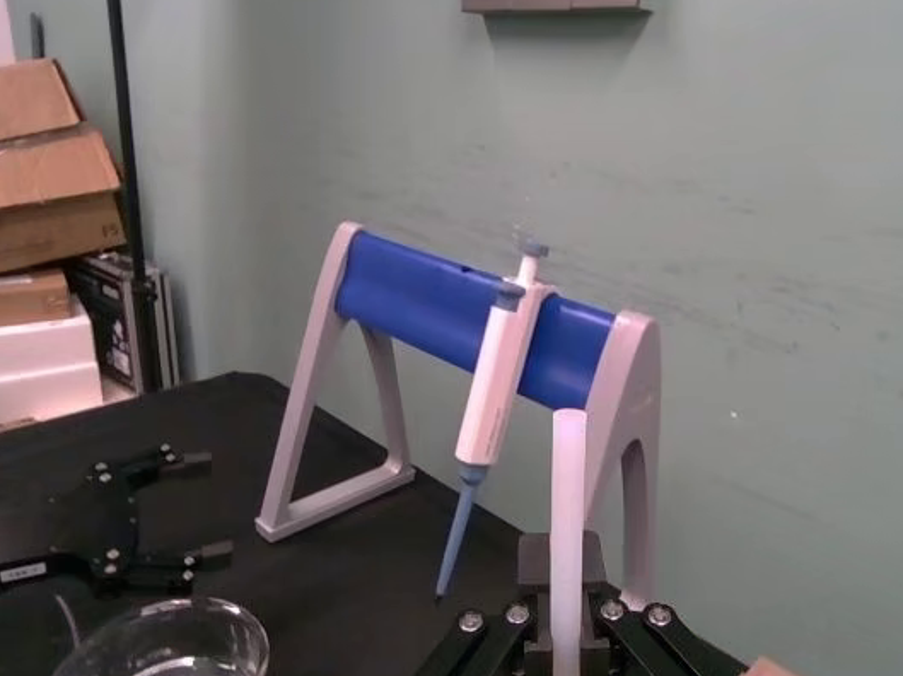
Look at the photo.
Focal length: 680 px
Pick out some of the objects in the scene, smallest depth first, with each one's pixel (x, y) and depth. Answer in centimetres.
- white pipette: [507, 335], 41.7 cm
- blue and white pipette stand: [553, 350], 42.9 cm

